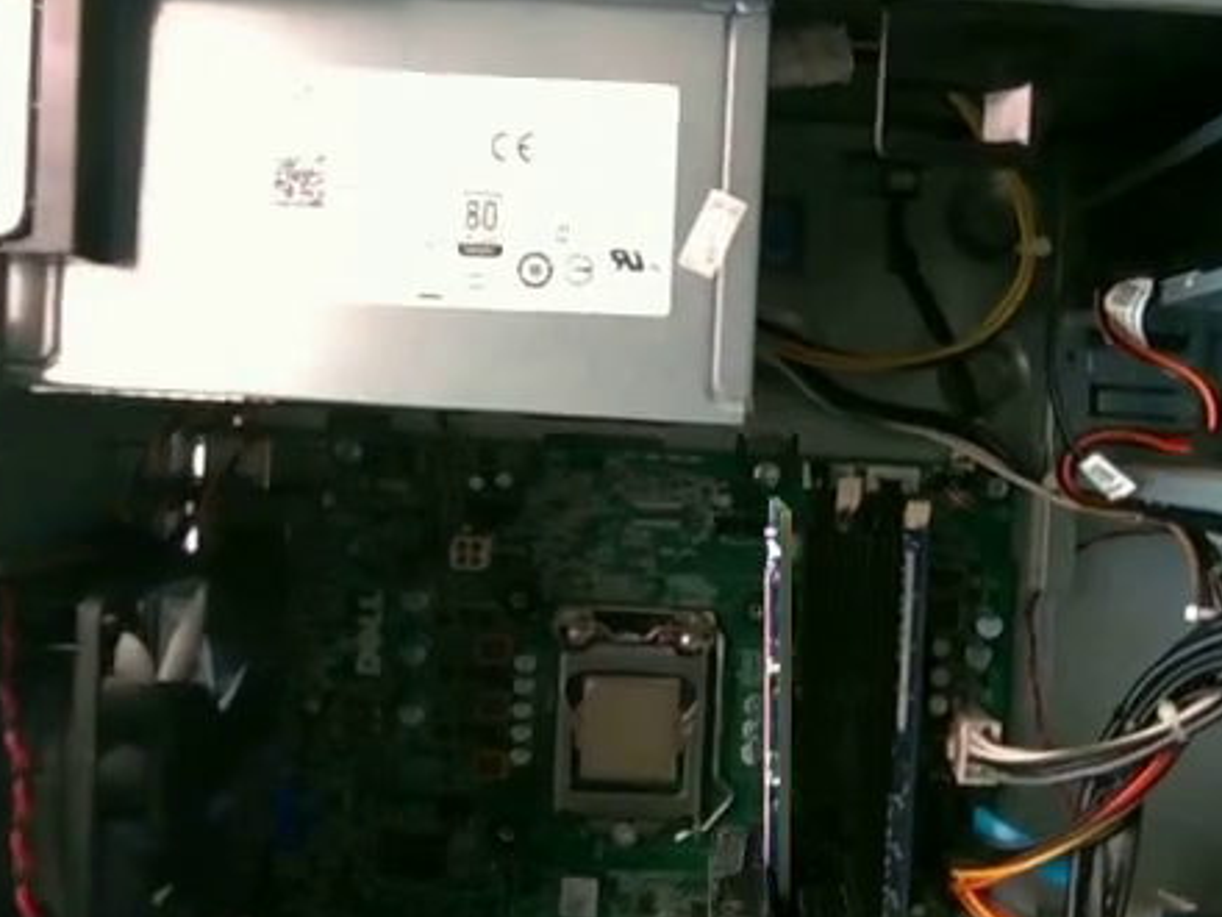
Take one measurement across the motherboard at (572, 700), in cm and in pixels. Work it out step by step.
Real span ≈ 20.2 cm
Endpoints: (299, 690), (946, 715)
Apparent span = √((946 - 299)² + (715 - 690)²) = 647 px
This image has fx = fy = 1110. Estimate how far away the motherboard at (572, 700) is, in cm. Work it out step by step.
Depth = focal length · real span / apparent span = 1110 · 20.2 / 647 = 34.7 cm
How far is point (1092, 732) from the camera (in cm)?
36.6
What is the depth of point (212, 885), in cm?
27.2
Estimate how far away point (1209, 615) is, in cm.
30.8
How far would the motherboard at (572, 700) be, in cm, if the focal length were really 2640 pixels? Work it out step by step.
Depth = focal length · real span / apparent span = 2640 · 20.2 / 647 = 82.4 cm
